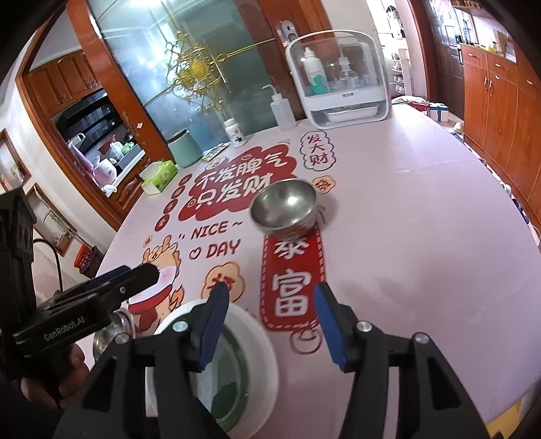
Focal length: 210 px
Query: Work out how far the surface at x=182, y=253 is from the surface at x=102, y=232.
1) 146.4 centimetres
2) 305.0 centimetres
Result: 1)
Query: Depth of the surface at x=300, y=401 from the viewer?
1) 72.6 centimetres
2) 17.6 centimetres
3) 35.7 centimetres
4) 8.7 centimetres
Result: 2)
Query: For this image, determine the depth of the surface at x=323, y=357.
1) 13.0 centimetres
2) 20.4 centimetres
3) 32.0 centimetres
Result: 2)
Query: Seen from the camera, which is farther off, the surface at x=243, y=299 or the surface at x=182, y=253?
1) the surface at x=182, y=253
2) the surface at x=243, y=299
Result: 1)
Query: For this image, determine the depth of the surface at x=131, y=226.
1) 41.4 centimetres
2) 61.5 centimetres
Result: 2)
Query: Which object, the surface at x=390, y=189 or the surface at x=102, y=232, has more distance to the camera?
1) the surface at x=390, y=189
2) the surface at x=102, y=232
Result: 2)
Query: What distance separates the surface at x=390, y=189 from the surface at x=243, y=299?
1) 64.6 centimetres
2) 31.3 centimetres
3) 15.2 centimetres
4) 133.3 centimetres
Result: 2)
